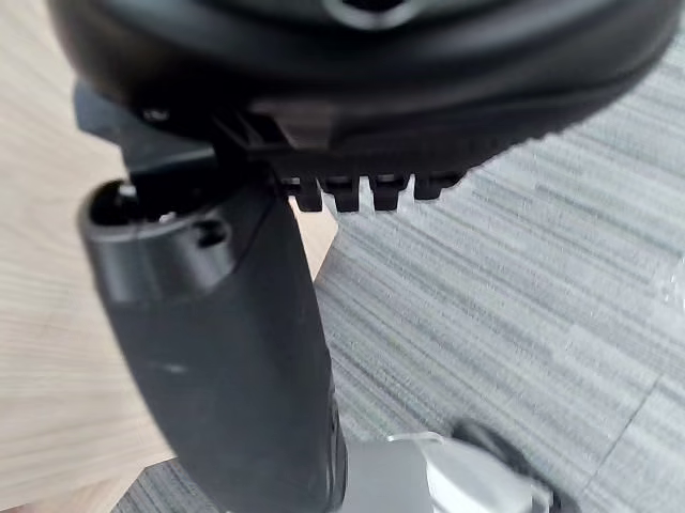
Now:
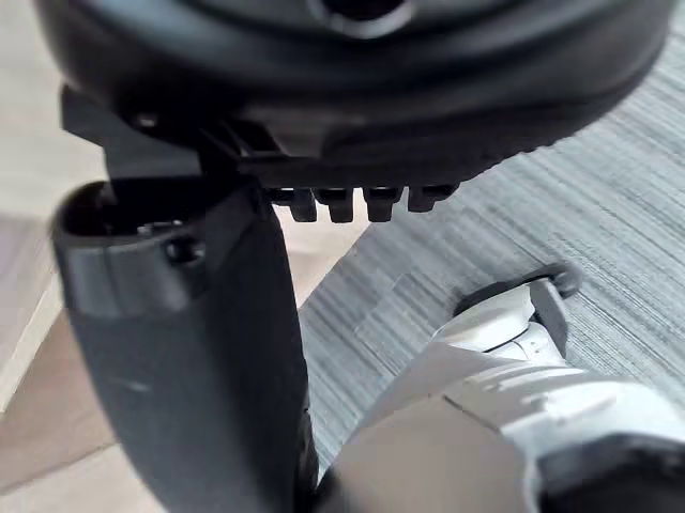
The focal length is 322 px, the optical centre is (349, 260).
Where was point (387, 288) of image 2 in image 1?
hidden
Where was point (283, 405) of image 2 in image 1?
on the gripper
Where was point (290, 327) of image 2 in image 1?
on the gripper
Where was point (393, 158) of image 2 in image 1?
on the gripper
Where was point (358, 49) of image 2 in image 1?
on the gripper
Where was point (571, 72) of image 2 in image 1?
on the gripper
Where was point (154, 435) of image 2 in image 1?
moved
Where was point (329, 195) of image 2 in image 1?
on the gripper
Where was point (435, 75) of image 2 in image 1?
on the gripper
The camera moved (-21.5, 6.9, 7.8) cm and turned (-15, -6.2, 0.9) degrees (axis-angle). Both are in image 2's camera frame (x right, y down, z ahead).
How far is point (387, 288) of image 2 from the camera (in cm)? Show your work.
Same point in image 1: hidden, so can't triangulate
Depth by eye ≈ 63.5 cm
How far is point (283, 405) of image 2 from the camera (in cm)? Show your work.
Same point in image 1: it moves with the camera, so can't triangulate
Depth by eye ≈ 6.5 cm
